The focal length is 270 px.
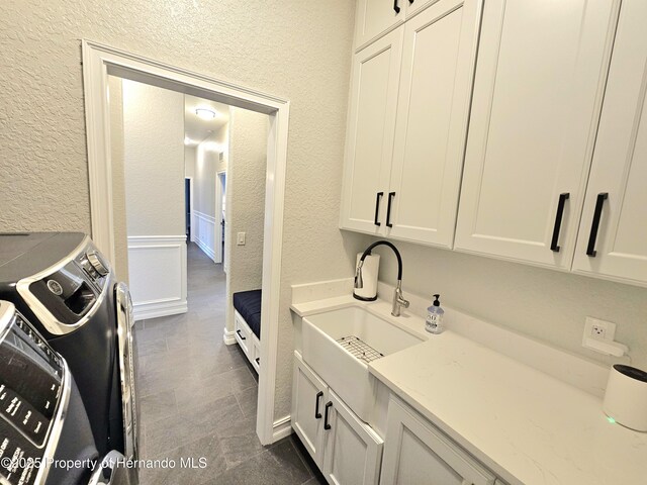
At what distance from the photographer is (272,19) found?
50.8 inches

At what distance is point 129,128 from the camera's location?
2820 millimetres

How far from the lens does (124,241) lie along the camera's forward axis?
6.75ft

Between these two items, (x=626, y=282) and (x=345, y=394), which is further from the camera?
(x=345, y=394)

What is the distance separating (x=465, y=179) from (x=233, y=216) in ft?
6.99

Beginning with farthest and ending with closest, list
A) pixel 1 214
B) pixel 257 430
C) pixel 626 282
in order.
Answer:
pixel 257 430 > pixel 1 214 > pixel 626 282

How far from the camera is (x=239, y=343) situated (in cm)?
263

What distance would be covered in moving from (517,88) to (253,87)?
1097 mm

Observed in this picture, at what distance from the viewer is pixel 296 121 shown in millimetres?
1443

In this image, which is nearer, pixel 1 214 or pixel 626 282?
pixel 626 282

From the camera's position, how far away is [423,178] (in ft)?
3.94

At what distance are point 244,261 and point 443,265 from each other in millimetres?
1927

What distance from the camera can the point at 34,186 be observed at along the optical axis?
916 mm

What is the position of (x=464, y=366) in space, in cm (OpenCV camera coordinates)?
(57, 50, 107)

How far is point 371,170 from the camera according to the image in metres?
1.46

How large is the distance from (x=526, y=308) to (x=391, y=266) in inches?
29.6

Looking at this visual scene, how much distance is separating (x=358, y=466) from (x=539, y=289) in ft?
3.55

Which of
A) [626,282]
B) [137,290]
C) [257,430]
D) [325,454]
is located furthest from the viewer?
[137,290]

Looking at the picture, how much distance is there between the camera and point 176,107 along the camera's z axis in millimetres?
3018

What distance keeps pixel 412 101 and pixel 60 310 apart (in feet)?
4.56

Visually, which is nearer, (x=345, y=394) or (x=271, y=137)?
(x=345, y=394)

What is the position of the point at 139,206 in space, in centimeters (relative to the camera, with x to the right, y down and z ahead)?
(-209, -41, 300)

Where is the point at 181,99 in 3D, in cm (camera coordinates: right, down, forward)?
(-160, -161, 298)
